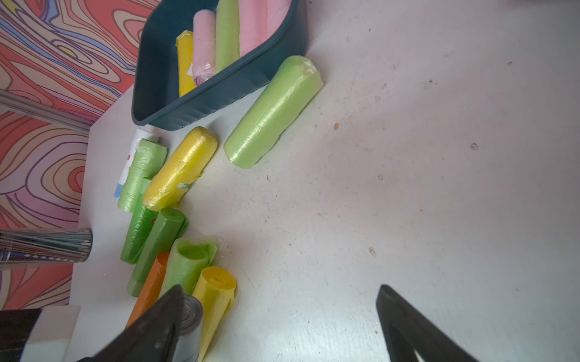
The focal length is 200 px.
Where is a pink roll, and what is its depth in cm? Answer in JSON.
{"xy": [204, 18], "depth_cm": 35.5}
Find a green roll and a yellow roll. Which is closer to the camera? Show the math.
Green roll: pixel (294, 84), depth ≈ 24.3 cm
Yellow roll: pixel (182, 170), depth ≈ 33.2 cm
Compare the depths: 24.3 < 33.2
Closer: green roll
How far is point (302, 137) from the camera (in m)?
0.270
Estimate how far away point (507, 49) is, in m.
0.179
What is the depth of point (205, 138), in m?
0.325
